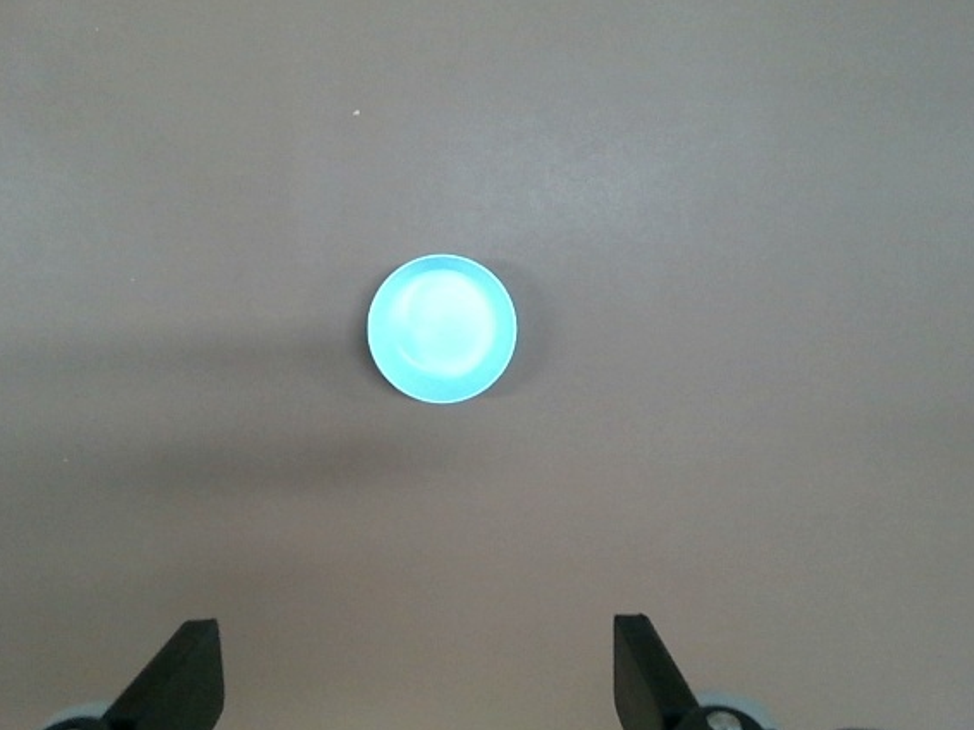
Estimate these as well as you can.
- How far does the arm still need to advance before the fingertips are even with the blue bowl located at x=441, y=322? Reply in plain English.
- The along-axis distance from the fingertips to the blue bowl located at x=441, y=322 works out to 41.7 cm.
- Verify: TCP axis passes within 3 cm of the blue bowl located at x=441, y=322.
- No
